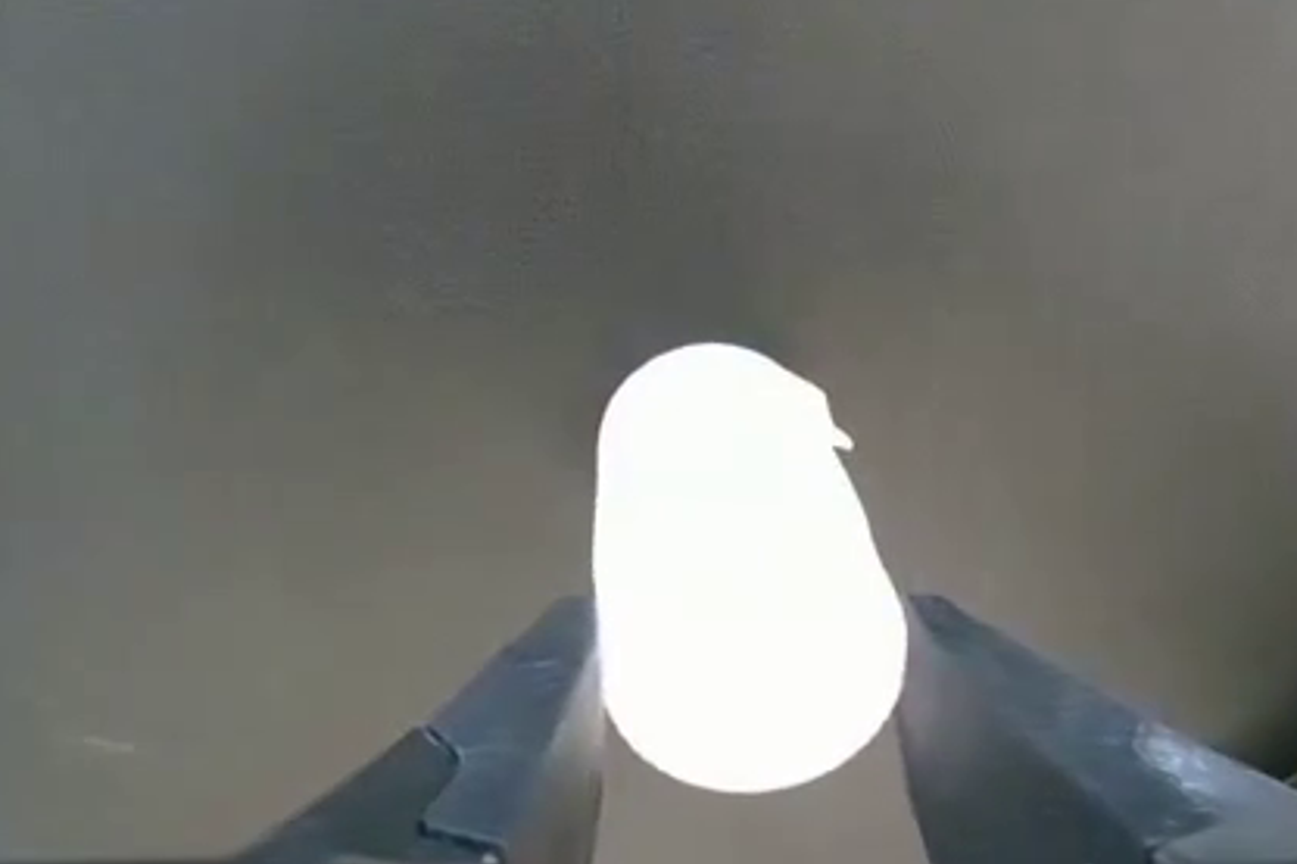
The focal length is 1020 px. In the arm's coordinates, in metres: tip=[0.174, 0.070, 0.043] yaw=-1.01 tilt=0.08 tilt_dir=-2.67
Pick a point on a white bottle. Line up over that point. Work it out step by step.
White bottle: pixel (746, 575)
Spot straight below the gripper: (778, 658)
Gap right in the image ≈ -0.005 m
Gap up in the image ≈ 0.016 m
Image right, in the arm's axes = (cos(yaw), sin(yaw)) = (cos(-1.01), sin(-1.01)) = (0.532, -0.847)
Image up, in the arm's axes = (-sin(yaw), cos(yaw)) = (0.847, 0.532)
Move = gap right × image right + gap up × image up = -0.005 × (0.532, -0.847) + 0.016 × (0.847, 0.532) = (0.011, 0.013) m
Goal = tip + move = (0.174, 0.070) + (0.011, 0.013) = (0.185, 0.083) m
Length of the move = √(0.011² + 0.013²) = 0.017 m
Lined up before moving (within 0.02 m)? 0.017 < 0.02, so yes
